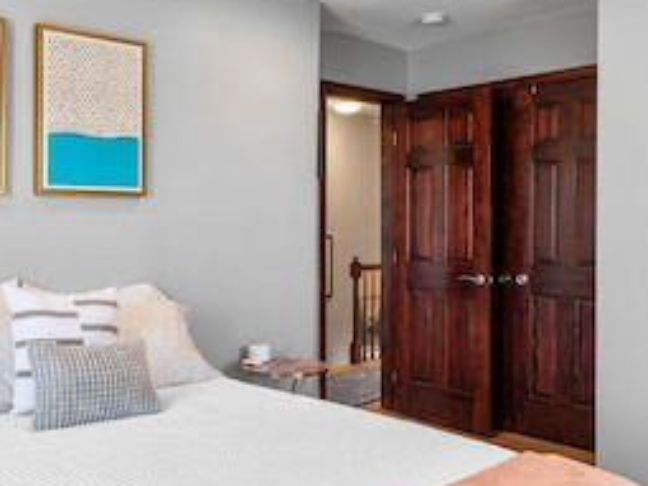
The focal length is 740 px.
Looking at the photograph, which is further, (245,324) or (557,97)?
(557,97)

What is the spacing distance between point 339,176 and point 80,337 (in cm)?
534

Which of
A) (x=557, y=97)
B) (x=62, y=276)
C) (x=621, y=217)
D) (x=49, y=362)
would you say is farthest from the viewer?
(x=557, y=97)

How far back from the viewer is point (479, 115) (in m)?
5.04

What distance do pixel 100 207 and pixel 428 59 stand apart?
308cm

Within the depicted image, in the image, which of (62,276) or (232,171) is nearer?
(62,276)

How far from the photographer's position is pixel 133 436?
7.03 feet

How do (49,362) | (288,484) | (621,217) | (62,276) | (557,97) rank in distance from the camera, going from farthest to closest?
(557,97) → (621,217) → (62,276) → (49,362) → (288,484)

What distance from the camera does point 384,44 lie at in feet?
17.5

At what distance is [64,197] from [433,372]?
3151mm

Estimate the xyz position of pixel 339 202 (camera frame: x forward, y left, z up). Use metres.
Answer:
(7.65, -0.11, 0.41)

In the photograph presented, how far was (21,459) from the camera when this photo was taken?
1.88m

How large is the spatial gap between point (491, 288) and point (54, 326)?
3250 mm

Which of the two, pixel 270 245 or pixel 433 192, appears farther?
pixel 433 192

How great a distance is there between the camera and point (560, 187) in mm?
4785

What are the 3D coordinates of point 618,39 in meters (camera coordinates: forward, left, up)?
(3.62, -1.29, 0.92)

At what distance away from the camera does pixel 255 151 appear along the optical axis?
385 cm

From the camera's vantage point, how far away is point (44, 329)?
7.90 ft

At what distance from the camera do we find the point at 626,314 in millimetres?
3627

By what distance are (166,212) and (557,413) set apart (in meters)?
2.83

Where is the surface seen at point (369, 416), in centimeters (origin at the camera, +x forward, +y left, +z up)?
(250, -13, -57)

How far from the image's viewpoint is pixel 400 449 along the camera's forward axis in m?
2.13

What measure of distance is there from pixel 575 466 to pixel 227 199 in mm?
2186
